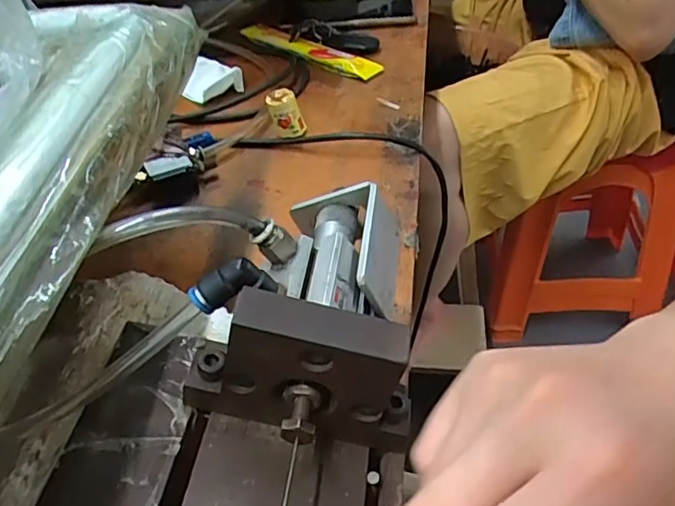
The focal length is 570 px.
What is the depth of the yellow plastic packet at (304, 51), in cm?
65.3
